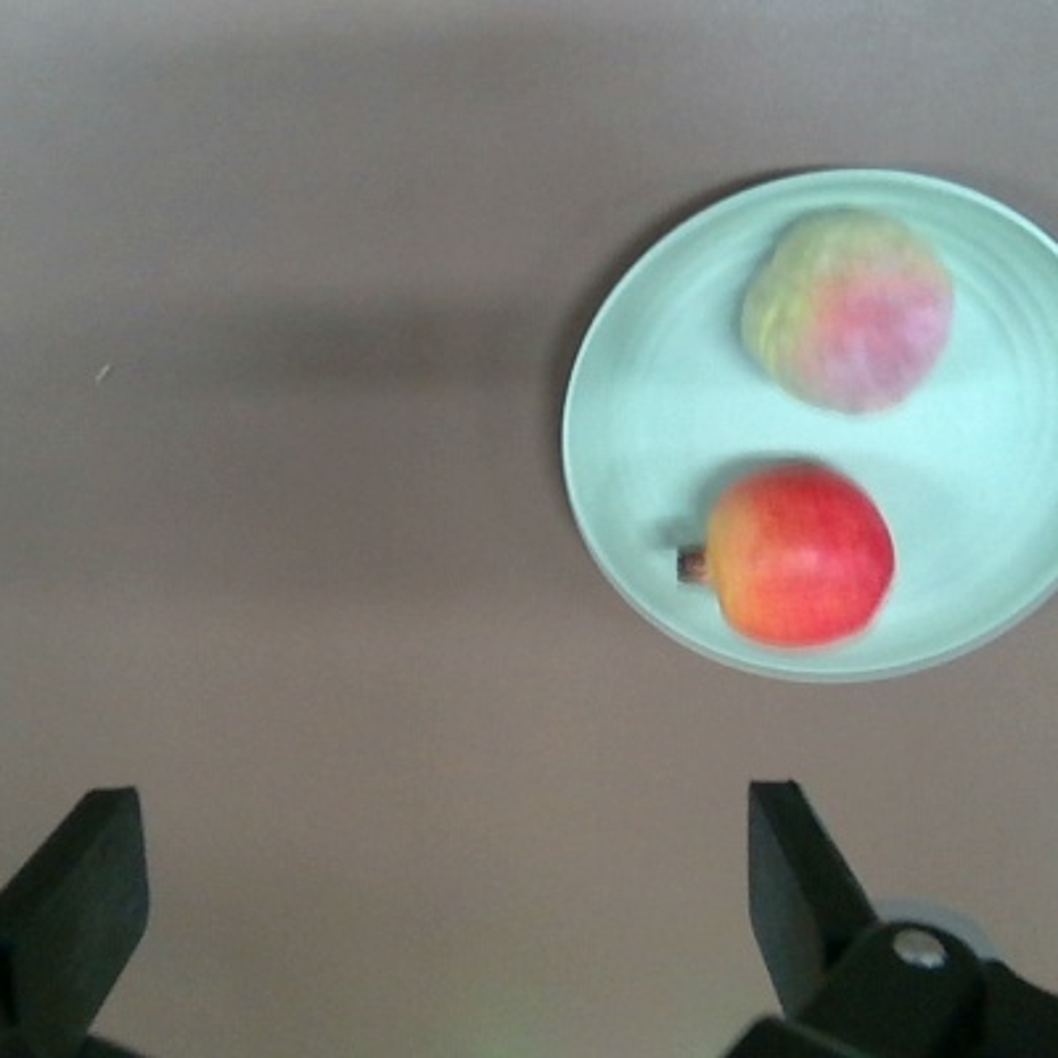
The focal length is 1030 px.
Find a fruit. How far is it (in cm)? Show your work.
Pixel: (800, 554)
Opposite edges: (726, 490), (866, 623)
Apparent size = sqrt((866 - 726)**2 + (623 - 490)**2) = 193 px
Real size ~ 7.6 cm
Distance from the camera = focal length * real size / apparent size = 1030 * 7.6 / 193 = 40.6 cm
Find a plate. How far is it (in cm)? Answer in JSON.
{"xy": [993, 474], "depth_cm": 43.5}
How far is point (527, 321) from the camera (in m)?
0.442
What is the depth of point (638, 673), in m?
0.503
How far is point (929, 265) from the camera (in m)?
0.365
